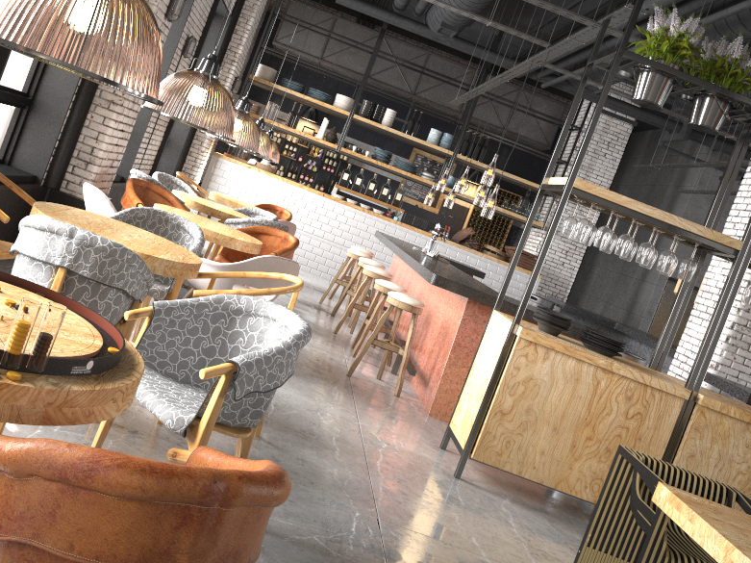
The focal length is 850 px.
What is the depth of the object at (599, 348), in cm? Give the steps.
Edge pixels: (580, 341), (622, 345)
Real size ≈ 28.3 cm
Size in pixels = √((622 - 580)² + (345 - 341)²) = 42 px
Depth = focal length × real size / size in pixels = 850 × 28.3 / 42 = 572.7 cm
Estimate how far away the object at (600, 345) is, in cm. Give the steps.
Edge pixels: (580, 340), (623, 349)
Real size ≈ 29.2 cm
Size in pixels = √((623 - 580)² + (349 - 340)²) = 44 px
Depth = focal length × real size / size in pixels = 850 × 29.2 / 44 = 564.1 cm
